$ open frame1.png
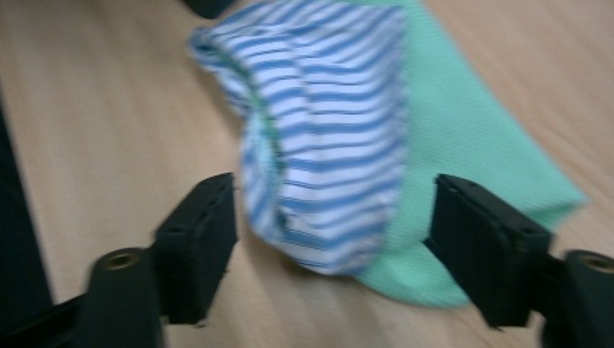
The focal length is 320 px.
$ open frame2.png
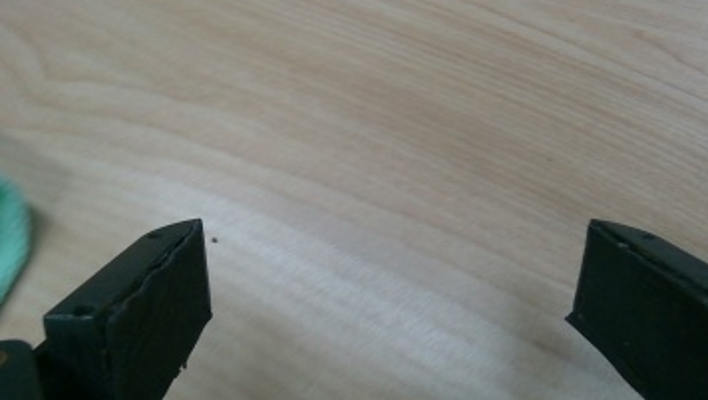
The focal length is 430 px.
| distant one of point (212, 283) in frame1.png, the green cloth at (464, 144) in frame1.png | The green cloth at (464, 144) in frame1.png. |
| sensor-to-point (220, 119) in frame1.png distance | 15.9 centimetres. |
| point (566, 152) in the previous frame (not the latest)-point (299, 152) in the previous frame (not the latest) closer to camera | Point (299, 152) in the previous frame (not the latest). |
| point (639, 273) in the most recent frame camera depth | 7.3 centimetres. |
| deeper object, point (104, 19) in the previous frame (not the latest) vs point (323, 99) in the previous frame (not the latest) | Point (104, 19) in the previous frame (not the latest). |
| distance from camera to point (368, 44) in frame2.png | 15.9 centimetres. |
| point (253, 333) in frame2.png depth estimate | 11.8 centimetres. |
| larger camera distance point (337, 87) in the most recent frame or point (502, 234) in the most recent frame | Point (337, 87) in the most recent frame. |
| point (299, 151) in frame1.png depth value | 12.8 centimetres. |
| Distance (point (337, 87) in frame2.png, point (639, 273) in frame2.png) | 10.9 centimetres. |
